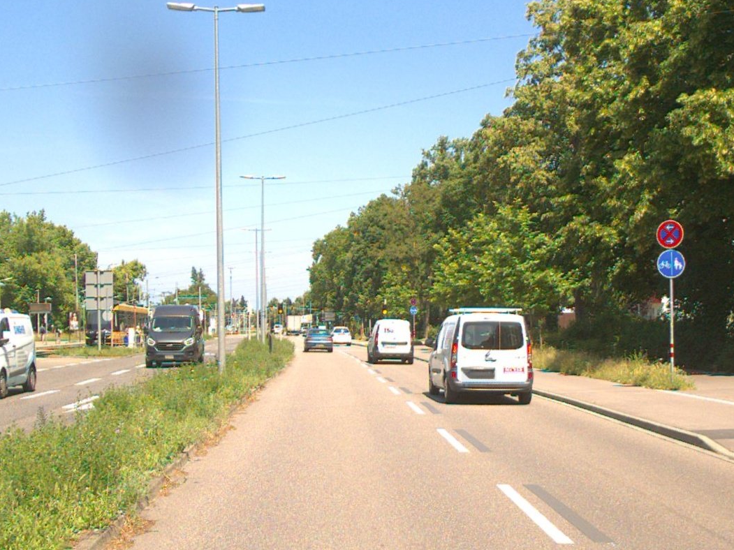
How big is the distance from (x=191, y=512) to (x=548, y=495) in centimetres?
335

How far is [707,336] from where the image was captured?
34453 millimetres

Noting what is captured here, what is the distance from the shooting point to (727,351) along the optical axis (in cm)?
3263

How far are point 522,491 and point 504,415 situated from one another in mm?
8961

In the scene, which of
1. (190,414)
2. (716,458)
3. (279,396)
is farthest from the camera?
(279,396)

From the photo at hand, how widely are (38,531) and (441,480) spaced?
520cm

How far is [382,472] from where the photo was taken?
38.3 feet

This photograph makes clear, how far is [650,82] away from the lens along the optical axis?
32.4m

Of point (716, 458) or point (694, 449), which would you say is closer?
point (716, 458)

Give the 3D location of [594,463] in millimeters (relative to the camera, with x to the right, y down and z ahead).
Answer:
(2556, 2024, 12608)

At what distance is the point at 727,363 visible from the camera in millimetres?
32391

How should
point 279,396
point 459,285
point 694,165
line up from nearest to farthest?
point 279,396 → point 694,165 → point 459,285

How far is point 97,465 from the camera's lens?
8.73 m

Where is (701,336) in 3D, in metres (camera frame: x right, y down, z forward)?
(10.15, 1.78, 34.26)

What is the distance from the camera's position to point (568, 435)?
16017 mm

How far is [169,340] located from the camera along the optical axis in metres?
43.3

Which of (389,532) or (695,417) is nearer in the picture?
(389,532)

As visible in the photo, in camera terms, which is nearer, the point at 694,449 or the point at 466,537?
the point at 466,537

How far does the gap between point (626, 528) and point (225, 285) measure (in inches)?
755

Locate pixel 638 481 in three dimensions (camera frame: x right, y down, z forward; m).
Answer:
(2.72, 1.98, 11.24)

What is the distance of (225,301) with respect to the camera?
88.2 ft

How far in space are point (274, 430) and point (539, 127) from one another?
39744 millimetres

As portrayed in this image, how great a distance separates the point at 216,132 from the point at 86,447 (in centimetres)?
1832
